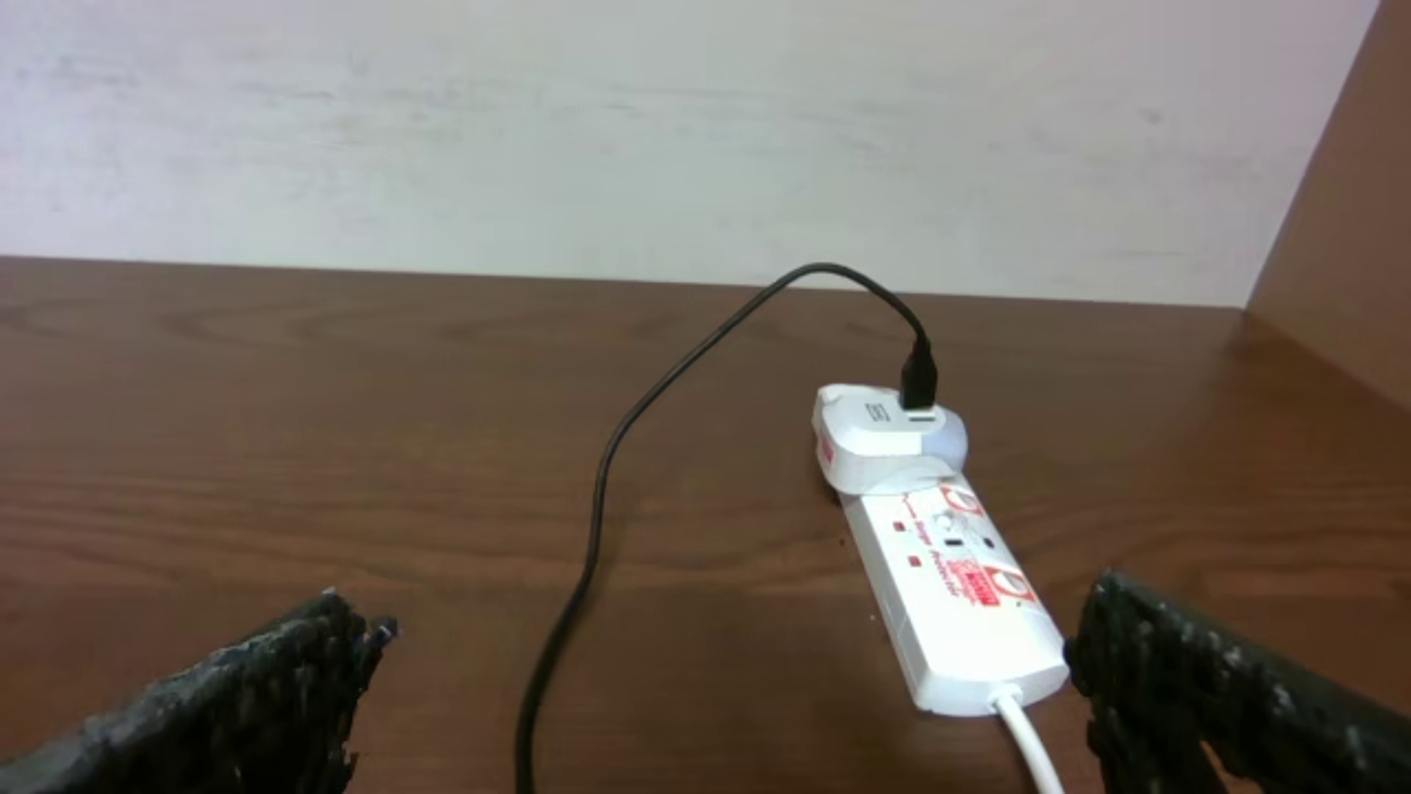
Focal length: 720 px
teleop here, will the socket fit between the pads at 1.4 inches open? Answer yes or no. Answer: No.
